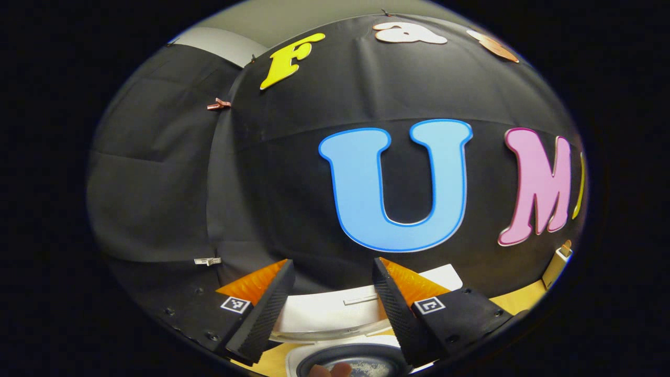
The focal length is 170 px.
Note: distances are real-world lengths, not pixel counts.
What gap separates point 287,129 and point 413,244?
47.0cm

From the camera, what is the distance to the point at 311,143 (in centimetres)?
40.4

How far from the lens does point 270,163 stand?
1.560 feet

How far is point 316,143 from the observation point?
0.397 metres

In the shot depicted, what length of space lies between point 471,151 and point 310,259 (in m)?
0.527

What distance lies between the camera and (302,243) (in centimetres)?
46.6

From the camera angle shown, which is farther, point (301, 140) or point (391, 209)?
point (301, 140)

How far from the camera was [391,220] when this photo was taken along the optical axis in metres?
0.342

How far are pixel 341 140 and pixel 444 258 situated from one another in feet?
1.307

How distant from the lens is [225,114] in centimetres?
57.9

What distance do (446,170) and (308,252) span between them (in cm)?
43.2

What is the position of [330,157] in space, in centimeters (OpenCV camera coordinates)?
(-1.0, -9.1, 38.1)

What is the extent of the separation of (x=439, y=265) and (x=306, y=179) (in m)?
0.417

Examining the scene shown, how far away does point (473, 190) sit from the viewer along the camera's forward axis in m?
0.256

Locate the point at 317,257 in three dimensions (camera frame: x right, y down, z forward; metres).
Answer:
(-0.049, 0.216, 0.452)

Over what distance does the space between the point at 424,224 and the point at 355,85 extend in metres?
0.403

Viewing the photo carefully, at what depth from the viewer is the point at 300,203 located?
1.450 ft

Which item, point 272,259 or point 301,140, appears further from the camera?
point 272,259

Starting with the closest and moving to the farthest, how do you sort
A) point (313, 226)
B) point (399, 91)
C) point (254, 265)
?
point (399, 91) → point (313, 226) → point (254, 265)

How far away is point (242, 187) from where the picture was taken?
55.2 cm

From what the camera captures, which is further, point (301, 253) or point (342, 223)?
point (301, 253)

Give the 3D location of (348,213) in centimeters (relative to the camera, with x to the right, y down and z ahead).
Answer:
(3.2, 5.6, 38.3)

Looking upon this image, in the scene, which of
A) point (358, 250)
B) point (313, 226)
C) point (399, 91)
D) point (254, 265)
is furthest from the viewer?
point (254, 265)
